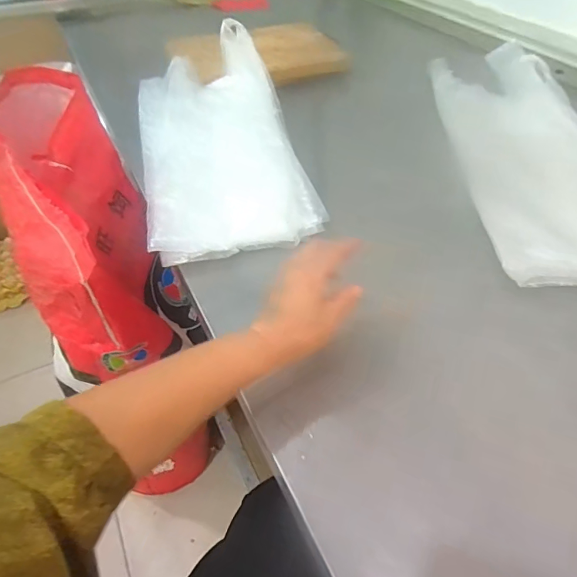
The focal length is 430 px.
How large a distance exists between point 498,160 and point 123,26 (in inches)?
52.60

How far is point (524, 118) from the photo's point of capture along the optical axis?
790 mm

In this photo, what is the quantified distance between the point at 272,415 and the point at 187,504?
88.3 centimetres

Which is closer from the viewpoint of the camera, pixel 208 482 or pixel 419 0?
pixel 208 482

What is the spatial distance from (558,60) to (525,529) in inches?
40.37

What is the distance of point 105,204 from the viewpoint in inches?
28.49

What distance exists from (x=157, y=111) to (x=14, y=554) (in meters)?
0.75

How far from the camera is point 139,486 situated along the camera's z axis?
3.564 feet

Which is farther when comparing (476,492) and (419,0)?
(419,0)

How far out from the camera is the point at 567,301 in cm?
50.9

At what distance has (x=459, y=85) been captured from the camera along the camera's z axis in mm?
908

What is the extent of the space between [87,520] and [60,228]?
14.94 inches

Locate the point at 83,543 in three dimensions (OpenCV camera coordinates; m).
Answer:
(-0.121, 0.150, 0.254)

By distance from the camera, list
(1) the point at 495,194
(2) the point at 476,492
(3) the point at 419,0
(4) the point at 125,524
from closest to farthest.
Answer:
(2) the point at 476,492 < (1) the point at 495,194 < (4) the point at 125,524 < (3) the point at 419,0

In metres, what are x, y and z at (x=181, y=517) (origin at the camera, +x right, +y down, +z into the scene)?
(-0.278, 0.596, 1.119)

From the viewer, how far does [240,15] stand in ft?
4.71

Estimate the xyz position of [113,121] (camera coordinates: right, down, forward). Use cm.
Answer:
(-63.0, -60.0, 154.9)

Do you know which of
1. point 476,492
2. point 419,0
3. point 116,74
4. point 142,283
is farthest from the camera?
point 116,74

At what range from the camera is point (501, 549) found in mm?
348

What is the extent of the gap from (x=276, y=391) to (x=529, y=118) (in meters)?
0.71

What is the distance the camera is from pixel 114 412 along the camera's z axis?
0.30 metres

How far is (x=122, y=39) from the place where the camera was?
1.44m

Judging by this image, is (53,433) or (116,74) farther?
(116,74)
